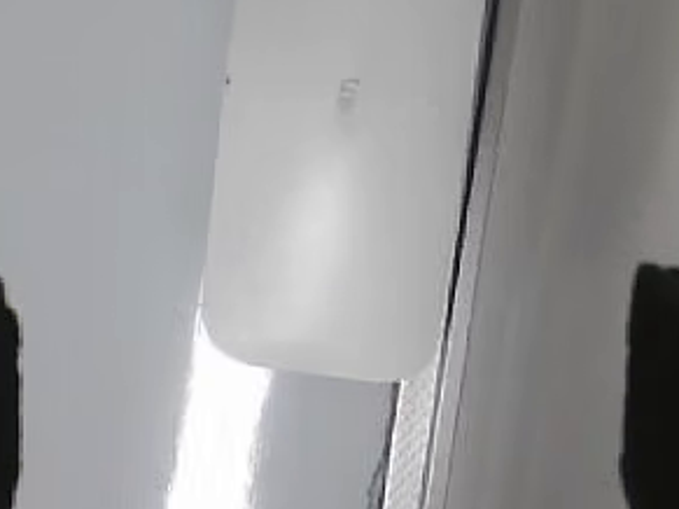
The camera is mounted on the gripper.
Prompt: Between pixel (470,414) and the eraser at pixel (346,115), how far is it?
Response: That's roughly 9.7 cm.

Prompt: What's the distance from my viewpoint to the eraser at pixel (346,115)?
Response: 27.8 cm or so.

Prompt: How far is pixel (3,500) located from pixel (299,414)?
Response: It comes to 20.1 cm.

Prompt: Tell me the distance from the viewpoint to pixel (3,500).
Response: That's 11.7 cm.

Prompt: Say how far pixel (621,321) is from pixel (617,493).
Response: approx 4.8 cm

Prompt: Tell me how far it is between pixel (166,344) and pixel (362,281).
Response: My estimate is 6.2 cm.

